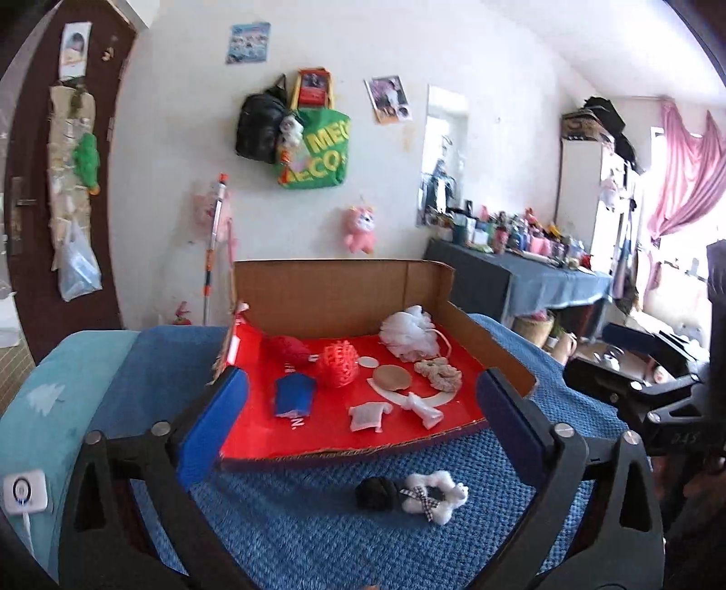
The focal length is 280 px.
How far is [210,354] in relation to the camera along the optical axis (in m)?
0.378

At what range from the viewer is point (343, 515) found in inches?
7.16

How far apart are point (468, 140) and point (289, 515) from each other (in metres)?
1.809

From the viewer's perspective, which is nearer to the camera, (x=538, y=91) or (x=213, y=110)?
(x=213, y=110)

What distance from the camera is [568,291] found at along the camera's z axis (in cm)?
116.2

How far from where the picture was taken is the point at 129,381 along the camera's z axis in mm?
277

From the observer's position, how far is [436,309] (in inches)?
19.66

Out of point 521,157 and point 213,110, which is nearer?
point 213,110

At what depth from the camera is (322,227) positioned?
137.3 cm

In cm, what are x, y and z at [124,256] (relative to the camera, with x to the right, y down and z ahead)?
(-125.7, -17.5, 108.9)

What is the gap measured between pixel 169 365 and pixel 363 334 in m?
0.324

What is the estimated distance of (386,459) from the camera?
0.245 metres

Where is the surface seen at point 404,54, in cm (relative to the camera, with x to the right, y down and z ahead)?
(24.7, -131.2, 113.8)

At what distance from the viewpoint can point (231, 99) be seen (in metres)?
1.008

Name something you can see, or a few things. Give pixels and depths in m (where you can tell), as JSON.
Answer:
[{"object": "black scrunchie", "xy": [375, 494], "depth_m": 0.187}, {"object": "red mesh ball", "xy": [338, 363]}, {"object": "blue cloth", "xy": [294, 397], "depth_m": 0.301}, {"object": "white pouf", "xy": [409, 334], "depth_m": 0.407}, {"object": "white fluffy scrunchie", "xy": [436, 495], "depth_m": 0.198}, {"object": "beige scrunchie", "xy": [441, 372], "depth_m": 0.359}]

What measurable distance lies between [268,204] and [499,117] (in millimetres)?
1547

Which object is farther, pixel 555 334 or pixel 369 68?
pixel 555 334

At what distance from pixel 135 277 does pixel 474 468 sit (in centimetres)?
163.1
